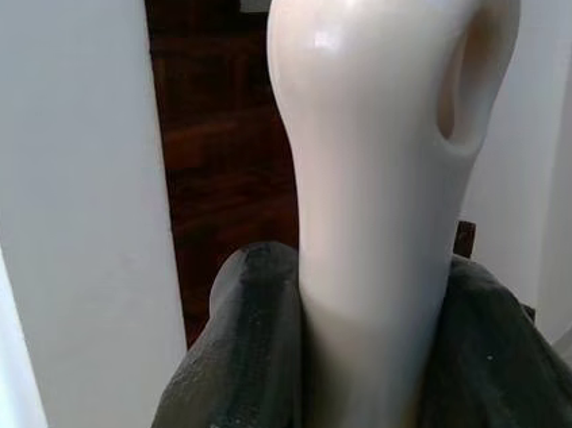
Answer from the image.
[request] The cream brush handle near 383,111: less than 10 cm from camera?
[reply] Yes
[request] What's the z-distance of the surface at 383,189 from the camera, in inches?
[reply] 2.5 in
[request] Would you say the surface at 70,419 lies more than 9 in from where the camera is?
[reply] Yes
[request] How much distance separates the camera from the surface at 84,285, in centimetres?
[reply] 47.5 cm
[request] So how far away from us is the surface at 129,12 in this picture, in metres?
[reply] 0.439 m
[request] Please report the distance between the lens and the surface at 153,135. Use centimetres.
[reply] 47.8 cm
